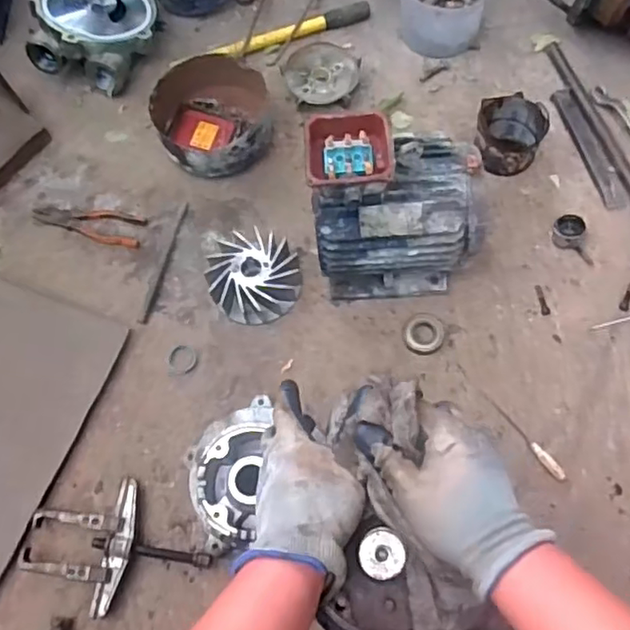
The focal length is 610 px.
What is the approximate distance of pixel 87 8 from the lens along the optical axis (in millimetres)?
1089

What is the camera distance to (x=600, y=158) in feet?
3.182

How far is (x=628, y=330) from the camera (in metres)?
0.855

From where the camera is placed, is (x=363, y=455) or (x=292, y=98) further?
(x=292, y=98)

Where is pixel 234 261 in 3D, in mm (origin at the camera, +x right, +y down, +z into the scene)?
(-117, -79, 884)

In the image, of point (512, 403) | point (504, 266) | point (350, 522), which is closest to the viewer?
point (350, 522)

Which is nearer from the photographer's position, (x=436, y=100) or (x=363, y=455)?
(x=363, y=455)

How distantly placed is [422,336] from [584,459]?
264mm

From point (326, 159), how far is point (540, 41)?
0.591 meters

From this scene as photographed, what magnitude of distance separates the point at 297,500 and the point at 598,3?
0.943m

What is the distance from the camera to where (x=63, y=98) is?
1.067 meters

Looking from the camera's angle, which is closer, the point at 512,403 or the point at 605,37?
the point at 512,403

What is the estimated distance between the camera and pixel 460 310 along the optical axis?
895 millimetres

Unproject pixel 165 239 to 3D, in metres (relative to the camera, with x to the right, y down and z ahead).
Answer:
(-0.239, -0.121, 0.967)

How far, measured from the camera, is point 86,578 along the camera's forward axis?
76.2 cm

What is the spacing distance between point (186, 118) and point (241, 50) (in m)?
0.169

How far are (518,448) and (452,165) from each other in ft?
1.257

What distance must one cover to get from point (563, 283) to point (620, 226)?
0.134m

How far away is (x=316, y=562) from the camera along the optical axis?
405mm

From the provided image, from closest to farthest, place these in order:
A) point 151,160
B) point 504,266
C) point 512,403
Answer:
point 512,403, point 504,266, point 151,160

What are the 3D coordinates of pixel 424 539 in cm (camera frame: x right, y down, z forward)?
(7.8, 16.0, 43.3)

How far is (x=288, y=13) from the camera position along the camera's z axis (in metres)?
1.160

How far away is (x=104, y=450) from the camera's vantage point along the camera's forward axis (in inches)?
33.27
